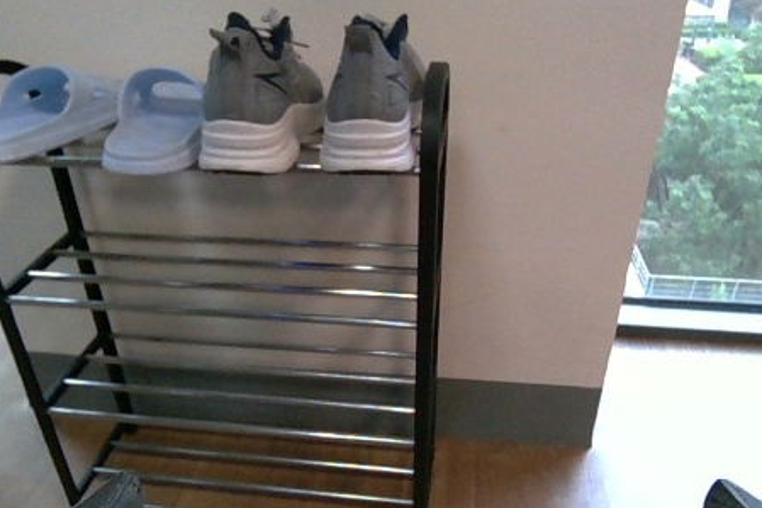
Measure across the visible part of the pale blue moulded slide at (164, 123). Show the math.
True size: about 8.3 cm
Opposite edges: (118, 117), (201, 129)
Apparent size = sqrt((201 - 118)^2 + (129 - 117)^2) = 84 px
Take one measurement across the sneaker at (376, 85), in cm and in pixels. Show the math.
True size: about 12.7 cm
Opposite edges: (367, 171), (383, 22)
Apparent size = sqrt((383 - 367)^2 + (171 - 22)^2) = 150 px
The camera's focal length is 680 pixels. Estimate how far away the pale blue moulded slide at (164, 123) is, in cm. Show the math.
Depth = focal length * true size / apparent size = 680 * 8.3 / 84 = 67.2 cm
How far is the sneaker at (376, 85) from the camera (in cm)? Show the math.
Depth = focal length * true size / apparent size = 680 * 12.7 / 150 = 57.6 cm
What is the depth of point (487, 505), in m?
0.970
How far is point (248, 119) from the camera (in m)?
0.596
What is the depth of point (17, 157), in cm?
65.2
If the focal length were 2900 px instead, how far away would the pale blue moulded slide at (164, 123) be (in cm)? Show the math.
Depth = focal length * true size / apparent size = 2900 * 8.3 / 84 = 286.5 cm
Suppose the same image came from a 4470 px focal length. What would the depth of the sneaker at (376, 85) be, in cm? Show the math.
Depth = focal length * true size / apparent size = 4470 * 12.7 / 150 = 378.5 cm
